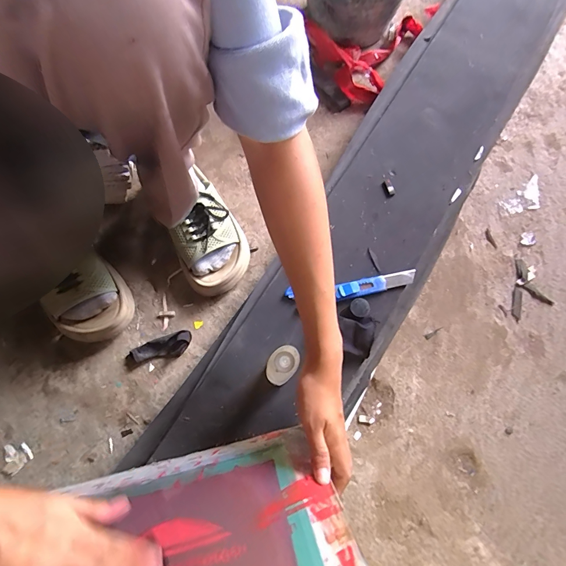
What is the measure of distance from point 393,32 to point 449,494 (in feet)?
2.621

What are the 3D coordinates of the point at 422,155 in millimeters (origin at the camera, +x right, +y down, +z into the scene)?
(217, -198, 537)

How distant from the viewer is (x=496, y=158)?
60.3cm

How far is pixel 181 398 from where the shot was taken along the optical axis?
0.437 m

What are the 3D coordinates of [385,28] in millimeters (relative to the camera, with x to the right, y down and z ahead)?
(200, -498, 674)

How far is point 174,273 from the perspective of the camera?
1.756ft

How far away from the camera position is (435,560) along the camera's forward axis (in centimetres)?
42.1

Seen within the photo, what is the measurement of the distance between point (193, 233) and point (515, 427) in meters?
0.522

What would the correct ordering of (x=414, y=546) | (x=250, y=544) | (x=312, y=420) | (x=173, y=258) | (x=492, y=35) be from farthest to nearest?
(x=492, y=35), (x=173, y=258), (x=414, y=546), (x=312, y=420), (x=250, y=544)

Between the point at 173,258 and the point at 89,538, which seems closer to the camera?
the point at 89,538

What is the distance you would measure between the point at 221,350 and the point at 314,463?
18.5 cm

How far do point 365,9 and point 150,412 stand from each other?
71.5 cm

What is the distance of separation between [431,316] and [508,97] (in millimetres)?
416

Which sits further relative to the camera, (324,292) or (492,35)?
(492,35)

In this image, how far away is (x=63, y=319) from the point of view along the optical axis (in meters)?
0.465

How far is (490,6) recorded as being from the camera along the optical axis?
634mm

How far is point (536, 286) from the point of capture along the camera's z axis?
53.7 centimetres

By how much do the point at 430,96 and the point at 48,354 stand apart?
711mm

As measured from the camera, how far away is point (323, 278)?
1.031 feet

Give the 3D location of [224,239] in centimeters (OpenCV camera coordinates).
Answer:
(-8.4, -6.3, 49.3)

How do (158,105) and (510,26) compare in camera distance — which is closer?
(158,105)

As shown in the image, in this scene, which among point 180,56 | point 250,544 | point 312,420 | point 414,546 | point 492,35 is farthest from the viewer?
point 492,35

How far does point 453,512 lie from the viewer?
0.442 meters
